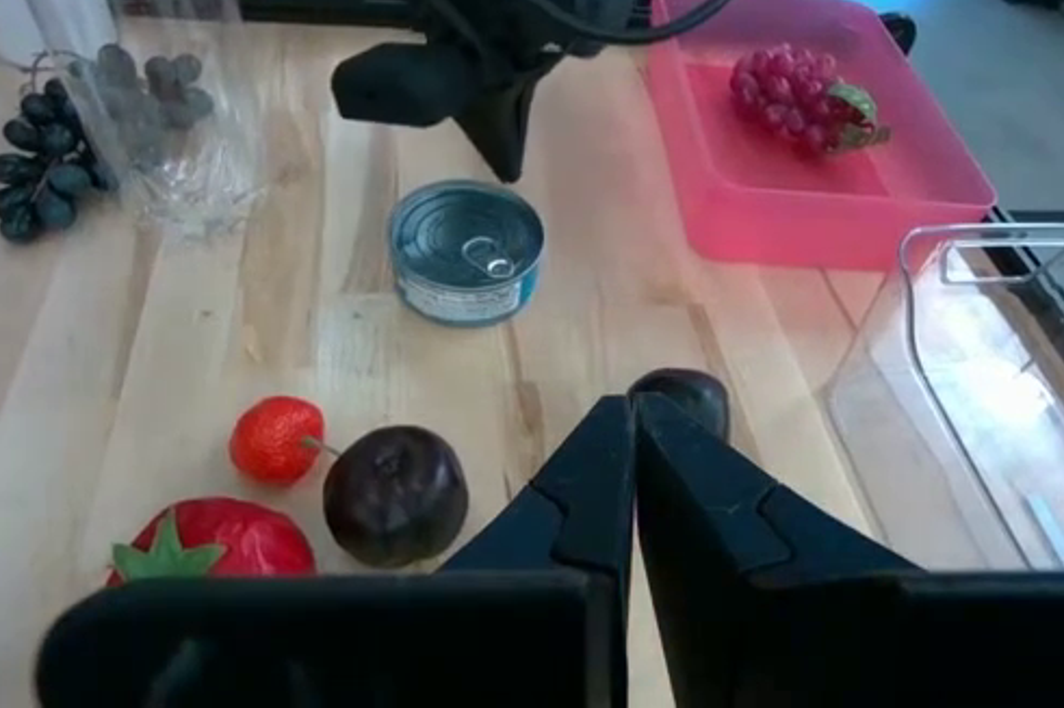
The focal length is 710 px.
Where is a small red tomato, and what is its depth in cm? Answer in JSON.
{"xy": [278, 438], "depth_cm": 29.8}
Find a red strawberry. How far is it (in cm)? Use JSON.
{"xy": [211, 542], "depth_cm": 23.5}
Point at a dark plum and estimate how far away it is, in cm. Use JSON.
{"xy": [395, 494], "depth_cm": 26.9}
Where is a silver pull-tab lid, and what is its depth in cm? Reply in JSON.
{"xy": [466, 254], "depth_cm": 37.8}
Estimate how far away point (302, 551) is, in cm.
26.2
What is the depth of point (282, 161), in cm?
44.8
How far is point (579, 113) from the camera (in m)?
0.531
